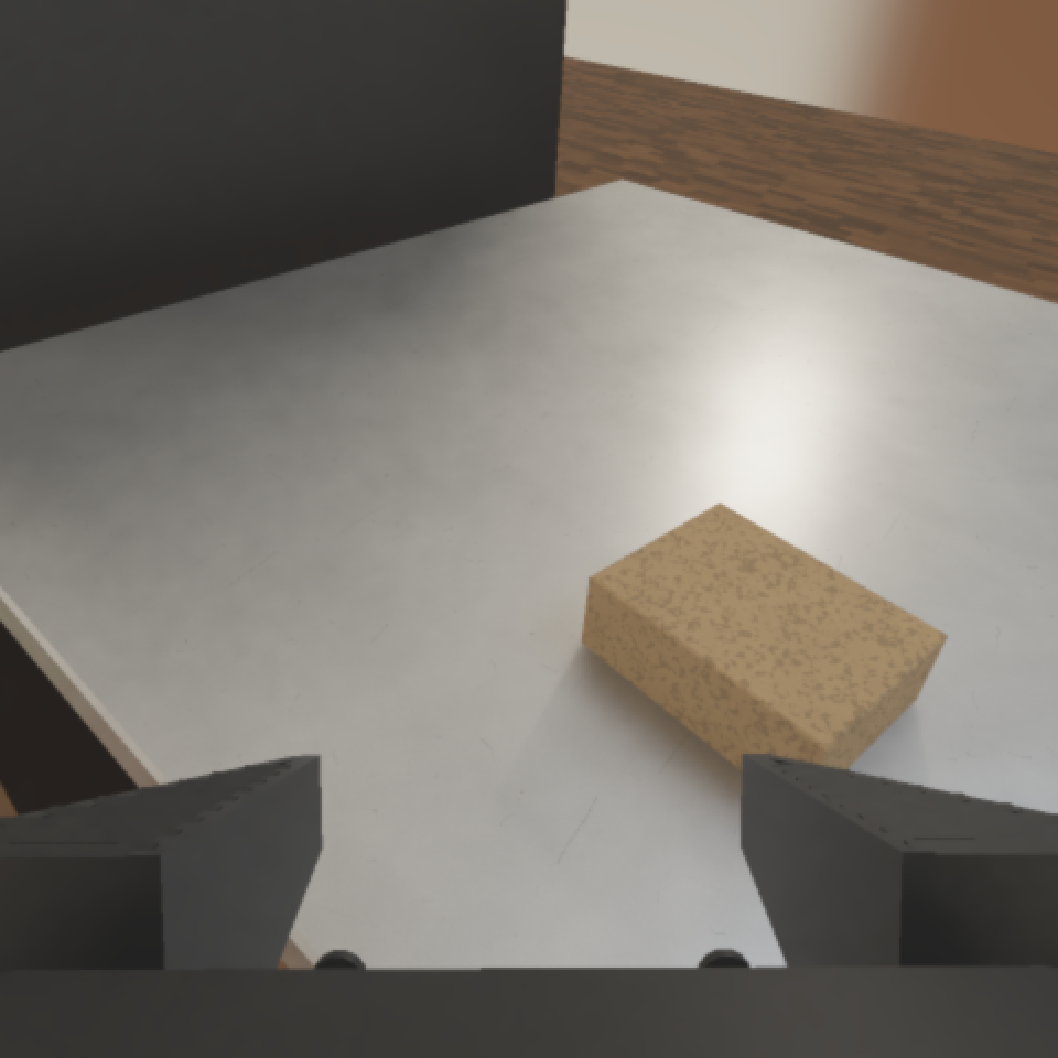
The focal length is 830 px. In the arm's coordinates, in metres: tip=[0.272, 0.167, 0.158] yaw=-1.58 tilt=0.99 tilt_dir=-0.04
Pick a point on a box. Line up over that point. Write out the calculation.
Box: pixel (759, 642)
Where the gripper would land, going straight down: (510, 1042)
Offset right in the image ≈ 0.074 m
Offset up in the image ≈ 0.104 m
Image right, in the arm's axes = (cos(yaw), sin(yaw)) = (cos(-1.58), sin(-1.58)) = (-0.009, -1.000)
Image up, in the arm's axes = (-sin(yaw), cos(yaw)) = (1.000, -0.009)
Move = offset right × image right + offset up × image up = 0.074 × (-0.009, -1.000) + 0.104 × (1.000, -0.009) = (0.103, -0.075) m
New position = tip + move = (0.272, 0.167) + (0.103, -0.075) = (0.375, 0.092) m
Distance to move = √(0.103² + (-0.075)²) = 0.127 m
Lined up to begin with (within 0.02 m)? 0.127 ≥ 0.02, so no
